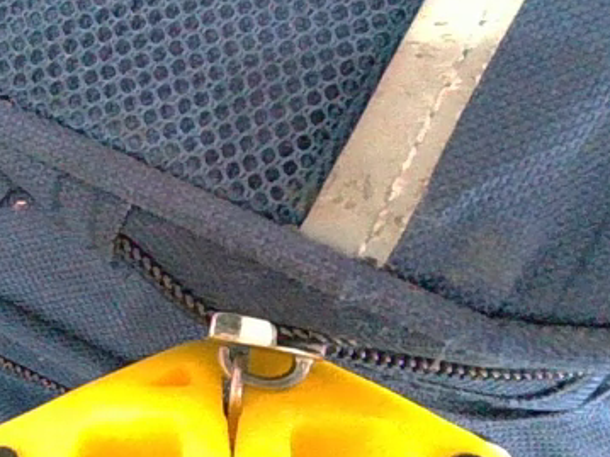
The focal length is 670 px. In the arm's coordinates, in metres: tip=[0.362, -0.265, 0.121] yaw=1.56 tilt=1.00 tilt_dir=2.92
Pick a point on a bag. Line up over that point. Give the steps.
Bag: pixel (104, 167)
Spot straight below the gripper: (232, 380)
Gap right in the picture ≈ -0.023 m
Gap up in the picture ≈ 0.020 m
Picture right, in the arm's axes = (cos(yaw), sin(yaw)) = (cos(1.56), sin(1.56)) = (0.011, 1.000)
Picture up, in the arm's axes = (-sin(yaw), cos(yaw)) = (-1.000, 0.011)
Move = gap right * picture right + gap up * picture up = -0.023 * (0.011, 1.000) + 0.020 * (-1.000, 0.011) = (-0.020, -0.023) m
Goal = tip + move = (0.362, -0.265) + (-0.020, -0.023) = (0.342, -0.288) m
Distance to move = sqrt((-0.020)^2 + (-0.023)^2) = 0.030 m
Lined up before the move (within 0.02 m)? 0.030 >= 0.02, so no
